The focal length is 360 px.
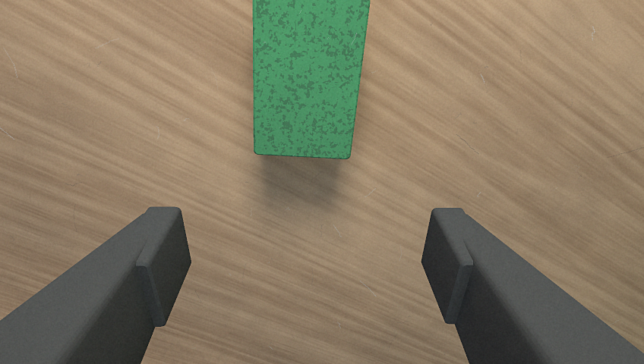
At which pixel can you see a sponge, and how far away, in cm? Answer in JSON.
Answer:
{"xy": [307, 76], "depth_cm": 19.1}

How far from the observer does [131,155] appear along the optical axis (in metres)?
0.24

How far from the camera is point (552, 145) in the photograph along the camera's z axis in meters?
0.25

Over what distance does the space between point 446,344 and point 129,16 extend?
1.202 ft

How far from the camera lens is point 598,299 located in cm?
32.7

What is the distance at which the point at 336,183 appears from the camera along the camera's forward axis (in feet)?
0.84

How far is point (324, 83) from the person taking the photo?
0.19 meters

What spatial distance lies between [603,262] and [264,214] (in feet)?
0.95

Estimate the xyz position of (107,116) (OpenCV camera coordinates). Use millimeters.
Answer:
(-135, -41, 226)

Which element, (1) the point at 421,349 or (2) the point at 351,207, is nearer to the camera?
(2) the point at 351,207

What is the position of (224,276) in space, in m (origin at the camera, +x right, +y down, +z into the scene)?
(-0.079, 0.077, 0.291)

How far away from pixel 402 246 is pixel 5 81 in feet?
0.94

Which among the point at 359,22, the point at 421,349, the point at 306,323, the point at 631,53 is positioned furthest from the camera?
the point at 421,349

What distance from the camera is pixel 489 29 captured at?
215mm

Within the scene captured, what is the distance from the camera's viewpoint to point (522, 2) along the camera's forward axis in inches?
8.23

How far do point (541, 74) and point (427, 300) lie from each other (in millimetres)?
199

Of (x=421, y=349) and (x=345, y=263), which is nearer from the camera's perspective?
(x=345, y=263)

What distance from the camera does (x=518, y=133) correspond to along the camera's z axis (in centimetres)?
24.7
